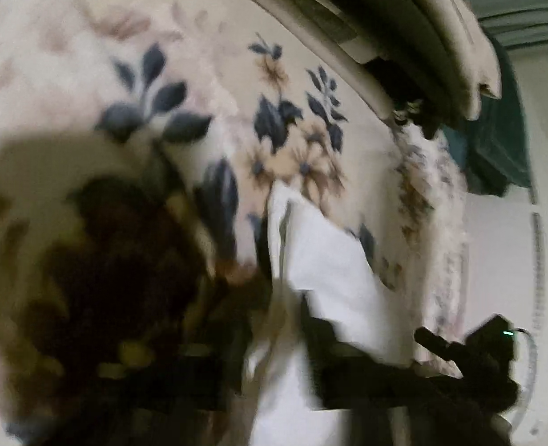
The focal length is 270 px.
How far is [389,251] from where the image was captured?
12.65 inches

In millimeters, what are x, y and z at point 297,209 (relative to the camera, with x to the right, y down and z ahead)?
(17, -10, 192)

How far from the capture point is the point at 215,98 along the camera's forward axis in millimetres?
159

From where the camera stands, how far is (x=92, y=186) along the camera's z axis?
10.8 cm

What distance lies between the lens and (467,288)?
2.679 feet

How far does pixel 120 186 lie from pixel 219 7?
0.169 meters

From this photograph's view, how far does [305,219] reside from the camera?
193mm

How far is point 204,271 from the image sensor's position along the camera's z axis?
0.482 feet

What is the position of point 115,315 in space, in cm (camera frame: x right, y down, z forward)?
(-7.6, 4.4, 11.0)

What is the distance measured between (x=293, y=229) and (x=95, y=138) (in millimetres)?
134

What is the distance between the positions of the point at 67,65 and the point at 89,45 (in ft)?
0.058

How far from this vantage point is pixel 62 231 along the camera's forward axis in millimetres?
96

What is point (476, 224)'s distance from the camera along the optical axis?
87.6 centimetres

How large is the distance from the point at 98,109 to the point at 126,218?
59 millimetres

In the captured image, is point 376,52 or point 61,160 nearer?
point 61,160

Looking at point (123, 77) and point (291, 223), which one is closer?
point (123, 77)

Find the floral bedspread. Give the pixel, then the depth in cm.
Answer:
(132, 35), 11.8 cm

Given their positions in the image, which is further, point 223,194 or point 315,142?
point 315,142
